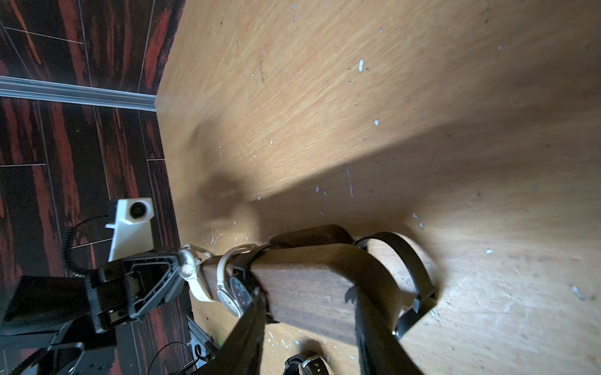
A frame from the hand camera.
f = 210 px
How far away along the pointing direction is the black strap at (424, 302) from the gripper fingertips? In inches, please. Format: JSON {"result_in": 1.1}
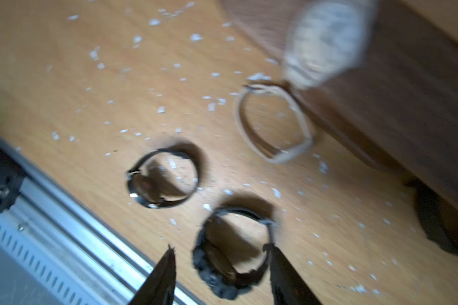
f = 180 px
How far away along the pointing direction is the black watch at (228, 283) from the gripper fingertips? In inches, please. Format: JSON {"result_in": 1.2}
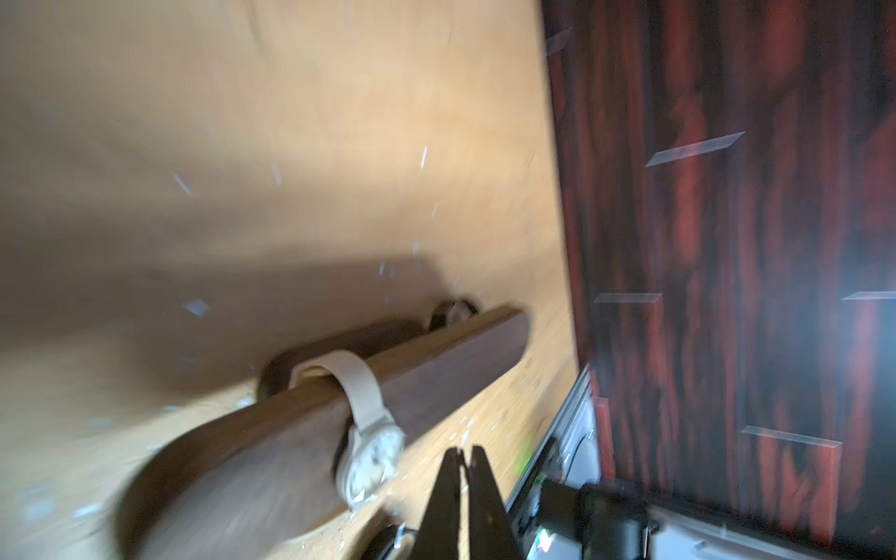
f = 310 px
How far away along the pointing direction is the pale rubber strap from the gripper fingertips? In inches, please. Format: JSON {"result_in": 1.7}
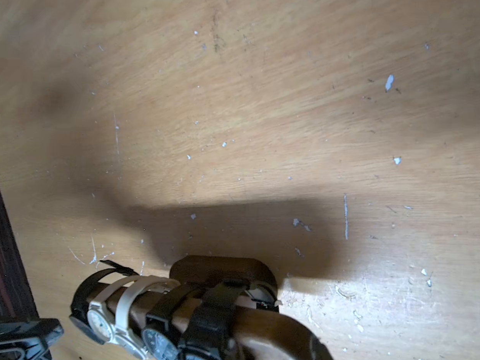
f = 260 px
How far away along the pointing direction is the black watch at (160, 335) from the gripper fingertips? In inches, please. Format: JSON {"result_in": 2.2}
